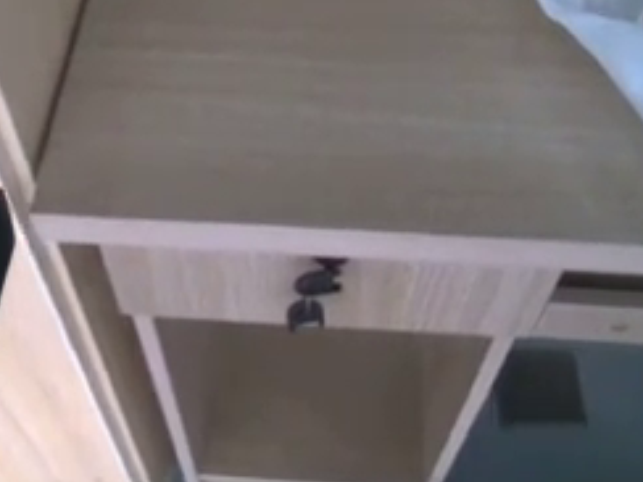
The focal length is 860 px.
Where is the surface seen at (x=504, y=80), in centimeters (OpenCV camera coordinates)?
(11.4, -10.0, 56.7)

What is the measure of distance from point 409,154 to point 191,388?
45.4cm

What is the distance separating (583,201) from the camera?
515 millimetres

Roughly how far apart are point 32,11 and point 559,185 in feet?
1.05

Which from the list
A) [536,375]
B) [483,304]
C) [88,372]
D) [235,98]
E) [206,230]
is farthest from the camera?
[536,375]

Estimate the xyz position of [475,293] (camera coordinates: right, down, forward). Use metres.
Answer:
(0.098, 0.035, 0.579)

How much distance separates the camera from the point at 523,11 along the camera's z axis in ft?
1.98

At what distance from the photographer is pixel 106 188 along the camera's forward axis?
50.3cm

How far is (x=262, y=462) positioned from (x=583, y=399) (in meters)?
0.47

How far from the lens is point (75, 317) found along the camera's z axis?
0.64 m

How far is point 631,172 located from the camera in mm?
530

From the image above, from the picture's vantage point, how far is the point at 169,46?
569mm

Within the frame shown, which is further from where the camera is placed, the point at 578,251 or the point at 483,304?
the point at 483,304

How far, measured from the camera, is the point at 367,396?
1082 mm

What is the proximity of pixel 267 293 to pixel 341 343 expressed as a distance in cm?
55.5

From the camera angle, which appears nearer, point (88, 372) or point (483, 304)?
point (483, 304)

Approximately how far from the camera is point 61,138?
0.52 meters

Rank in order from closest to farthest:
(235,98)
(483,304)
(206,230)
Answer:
(206,230)
(235,98)
(483,304)

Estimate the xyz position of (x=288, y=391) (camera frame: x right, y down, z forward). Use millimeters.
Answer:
(-43, 186, 1080)

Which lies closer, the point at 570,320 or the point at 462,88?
the point at 462,88

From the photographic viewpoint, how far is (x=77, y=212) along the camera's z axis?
493 millimetres

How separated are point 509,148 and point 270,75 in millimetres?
155

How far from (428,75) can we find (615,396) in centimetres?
80.8
